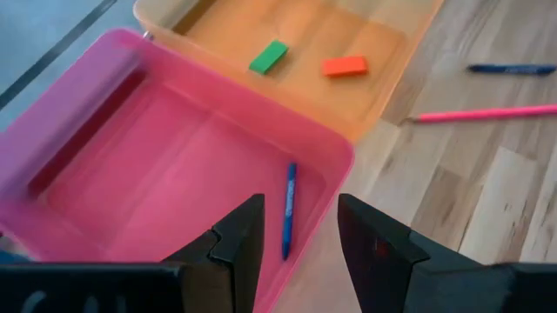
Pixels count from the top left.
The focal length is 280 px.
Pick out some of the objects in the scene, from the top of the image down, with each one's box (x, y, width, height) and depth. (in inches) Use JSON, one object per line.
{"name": "orange plastic bin", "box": [134, 0, 308, 142], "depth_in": 13.0}
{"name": "pink plastic bin", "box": [0, 30, 353, 282], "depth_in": 11.3}
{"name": "green block", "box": [249, 40, 39, 34], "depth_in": 12.3}
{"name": "orange block", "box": [322, 57, 46, 20], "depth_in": 11.8}
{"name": "blue pen", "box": [467, 64, 90, 12], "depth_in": 11.5}
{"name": "pink pencil", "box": [408, 104, 149, 19], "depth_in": 11.0}
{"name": "blue pen", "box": [282, 163, 15, 97], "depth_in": 10.3}

